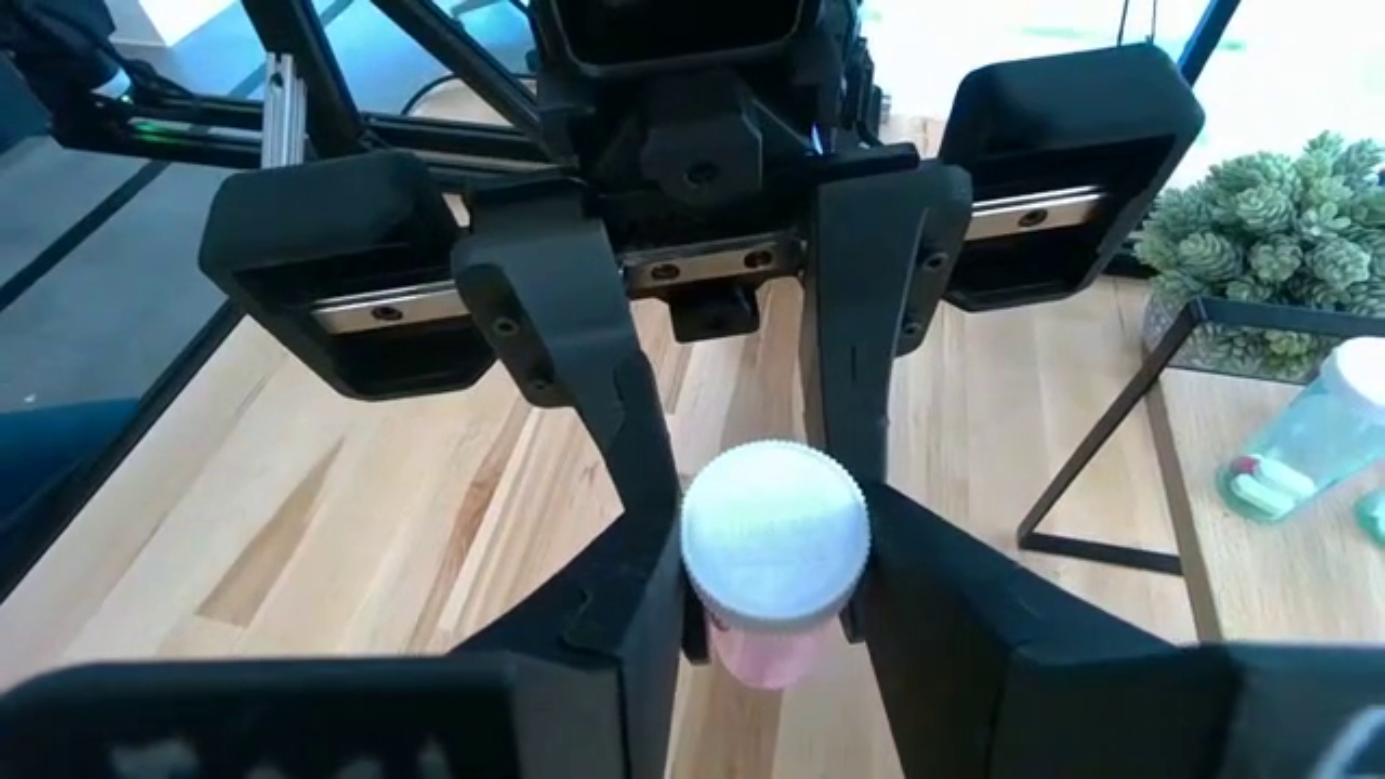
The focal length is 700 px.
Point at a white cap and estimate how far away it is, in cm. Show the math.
Location: (775, 520)
Edge pixels: (774, 442), (774, 628)
Size in pixels = 628 − 442 = 186 px
Real size ≈ 2.5 cm
Distance = focal length × real size ÷ size in pixels = 700 × 2.5 ÷ 186 = 9.4 cm
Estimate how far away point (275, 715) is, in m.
0.04
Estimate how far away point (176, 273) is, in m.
1.64
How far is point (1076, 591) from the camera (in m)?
0.36
